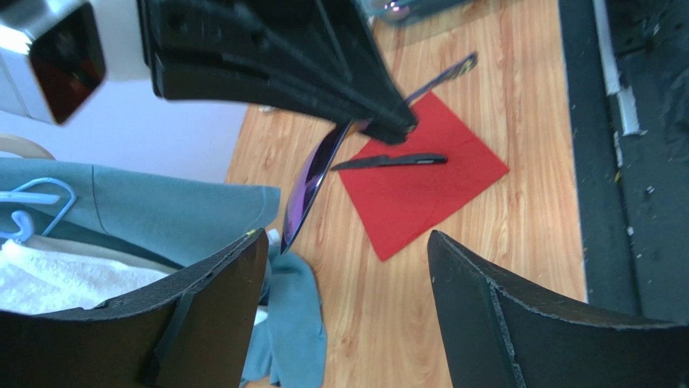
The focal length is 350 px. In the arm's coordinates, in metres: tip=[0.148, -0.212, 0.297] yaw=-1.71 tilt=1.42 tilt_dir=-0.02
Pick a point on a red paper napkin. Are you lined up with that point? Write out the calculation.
Red paper napkin: at (405, 195)
Going straight down, the gripper lands at: (524, 327)
Gap right in the picture ≈ -0.117 m
Gap up in the picture ≈ 0.188 m
Picture right, in the arm's axes = (cos(yaw), sin(yaw)) = (cos(-1.71), sin(-1.71)) = (-0.139, -0.990)
Picture up, in the arm's axes = (-sin(yaw), cos(yaw)) = (0.990, -0.139)
Move = gap right · picture right + gap up · picture up = -0.117 · (-0.139, -0.990) + 0.188 · (0.990, -0.139) = (0.202, 0.090) m
New position = tip + move = (0.148, -0.212) + (0.202, 0.090) = (0.350, -0.122) m
Length of the move = √(0.202² + 0.090²) = 0.221 m
Lined up (within 0.02 m)? 0.221 ≥ 0.02, so no
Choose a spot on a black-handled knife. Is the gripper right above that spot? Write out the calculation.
Black-handled knife: at (381, 160)
Going straight down, the gripper lands at: (524, 327)
Gap right in the picture ≈ -0.152 m
Gap up in the picture ≈ 0.259 m
Picture right, in the arm's axes = (cos(yaw), sin(yaw)) = (cos(-1.71), sin(-1.71)) = (-0.139, -0.990)
Picture up, in the arm's axes = (-sin(yaw), cos(yaw)) = (0.990, -0.139)
Move = gap right · picture right + gap up · picture up = -0.152 · (-0.139, -0.990) + 0.259 · (0.990, -0.139) = (0.278, 0.114) m
New position = tip + move = (0.148, -0.212) + (0.278, 0.114) = (0.426, -0.098) m
Length of the move = √(0.278² + 0.114²) = 0.300 m
Lined up (within 0.02 m)? 0.300 ≥ 0.02, so no
